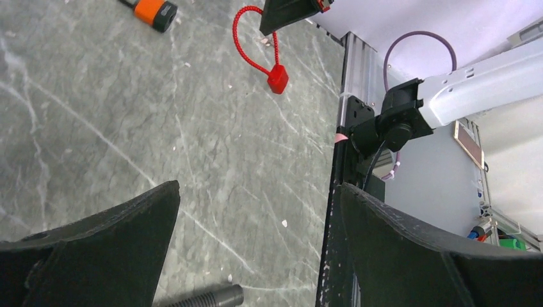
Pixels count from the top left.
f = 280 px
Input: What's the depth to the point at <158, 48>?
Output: About 37.6 cm.
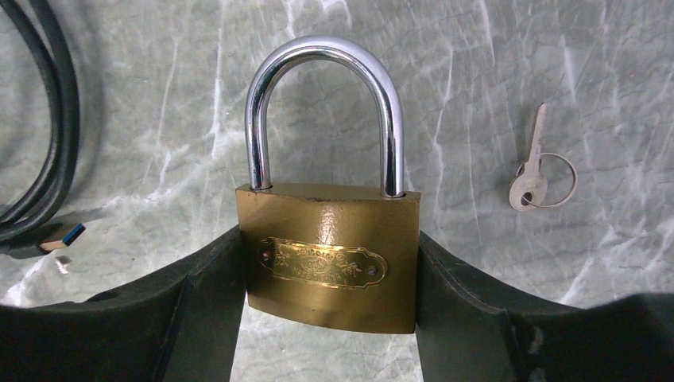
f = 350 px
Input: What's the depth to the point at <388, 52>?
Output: About 13.7 cm.
